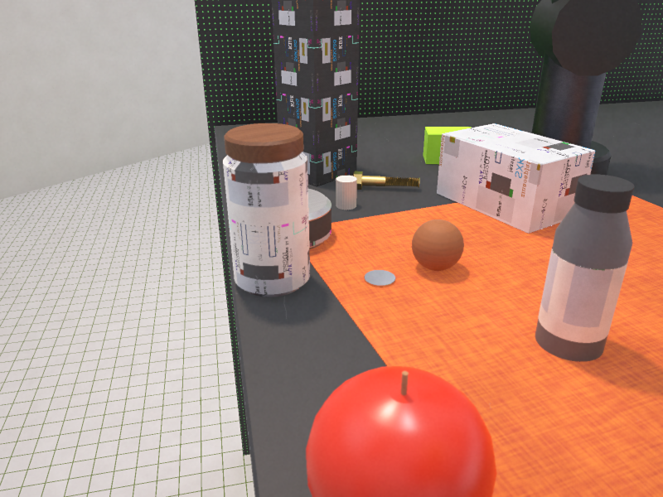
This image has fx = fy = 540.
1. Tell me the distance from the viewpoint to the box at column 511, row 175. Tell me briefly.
Maybe 521 millimetres.
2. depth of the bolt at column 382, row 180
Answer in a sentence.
It's 626 millimetres away.
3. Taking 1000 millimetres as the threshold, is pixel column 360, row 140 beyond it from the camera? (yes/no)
no
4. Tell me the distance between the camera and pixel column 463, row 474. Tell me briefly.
Depth: 201 millimetres.
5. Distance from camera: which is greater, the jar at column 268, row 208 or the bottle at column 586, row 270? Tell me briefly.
The jar, by depth.
